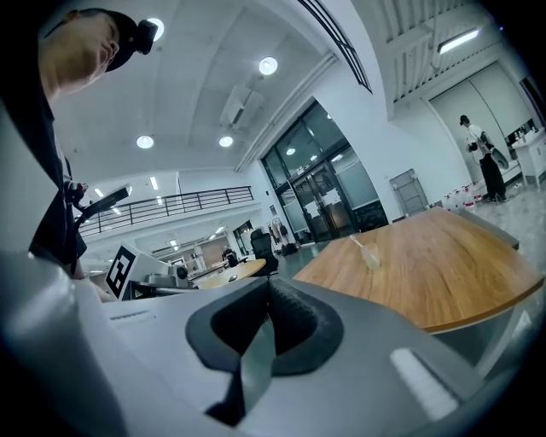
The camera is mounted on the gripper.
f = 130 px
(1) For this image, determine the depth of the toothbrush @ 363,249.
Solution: 19.4 in
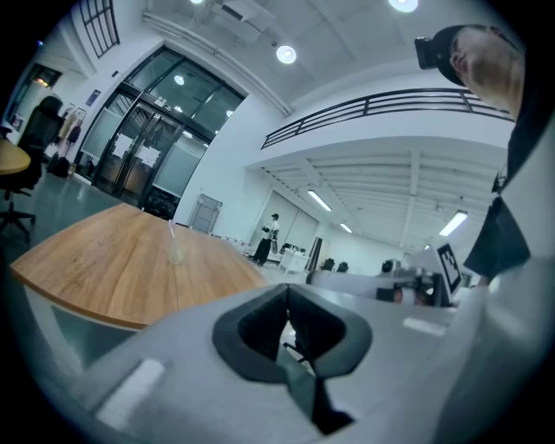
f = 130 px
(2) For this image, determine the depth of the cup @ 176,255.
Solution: 18.1 in
